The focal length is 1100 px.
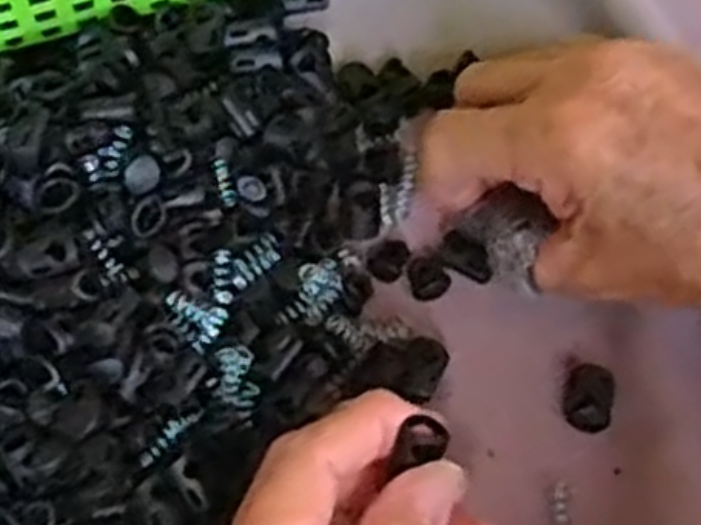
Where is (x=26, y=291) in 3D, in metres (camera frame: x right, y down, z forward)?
(-0.098, 0.009, 0.328)

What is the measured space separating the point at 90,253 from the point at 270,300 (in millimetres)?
59

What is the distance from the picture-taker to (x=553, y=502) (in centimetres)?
34.1

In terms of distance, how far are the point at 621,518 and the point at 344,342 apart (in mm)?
100

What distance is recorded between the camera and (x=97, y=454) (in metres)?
0.317

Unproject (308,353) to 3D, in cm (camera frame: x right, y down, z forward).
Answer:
(-1.3, 2.9, 34.6)

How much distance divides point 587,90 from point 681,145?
0.097 feet

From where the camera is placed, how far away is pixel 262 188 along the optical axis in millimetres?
355

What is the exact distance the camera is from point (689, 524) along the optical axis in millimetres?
323

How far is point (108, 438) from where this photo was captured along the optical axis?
0.319 metres

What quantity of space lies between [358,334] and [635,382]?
0.088 m

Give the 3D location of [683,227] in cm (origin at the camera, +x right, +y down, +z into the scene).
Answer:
(9.0, -1.0, 30.2)

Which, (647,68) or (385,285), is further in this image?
(385,285)

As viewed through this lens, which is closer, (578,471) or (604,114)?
(604,114)

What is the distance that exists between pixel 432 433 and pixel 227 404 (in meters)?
0.072

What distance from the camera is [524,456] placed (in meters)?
0.349

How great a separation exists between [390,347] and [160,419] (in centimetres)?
7.7

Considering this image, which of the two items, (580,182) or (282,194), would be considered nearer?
(580,182)

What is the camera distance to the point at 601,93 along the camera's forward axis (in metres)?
0.306

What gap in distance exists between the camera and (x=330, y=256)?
359 millimetres

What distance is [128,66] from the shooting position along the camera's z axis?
14.12 inches
